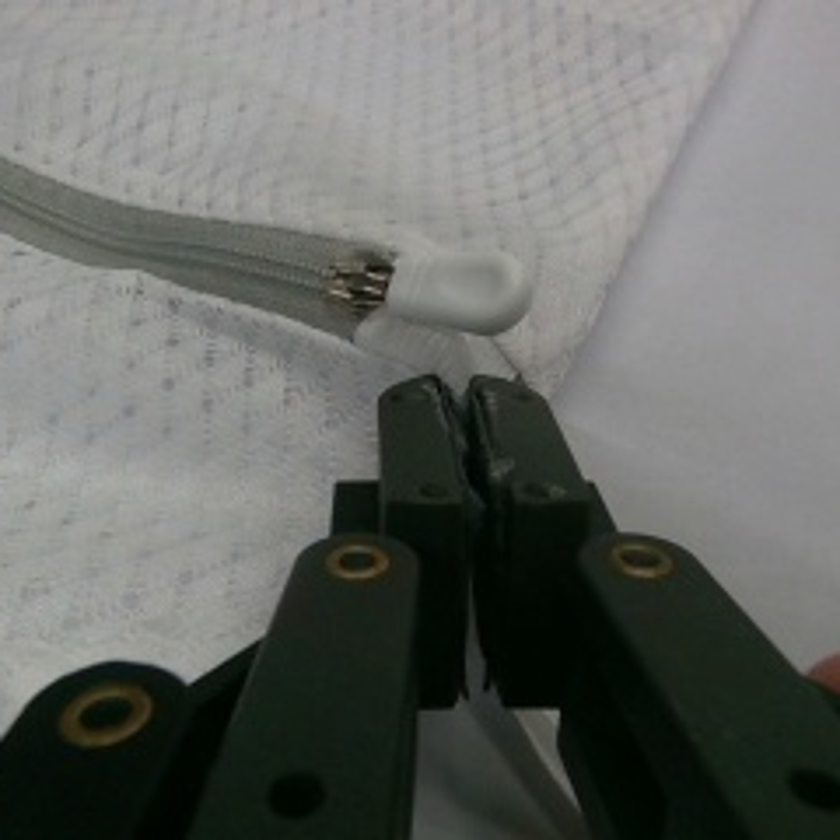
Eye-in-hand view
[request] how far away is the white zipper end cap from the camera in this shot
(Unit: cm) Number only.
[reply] 9.9
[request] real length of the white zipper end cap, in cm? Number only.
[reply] 1.9
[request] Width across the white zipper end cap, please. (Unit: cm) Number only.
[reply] 1.0
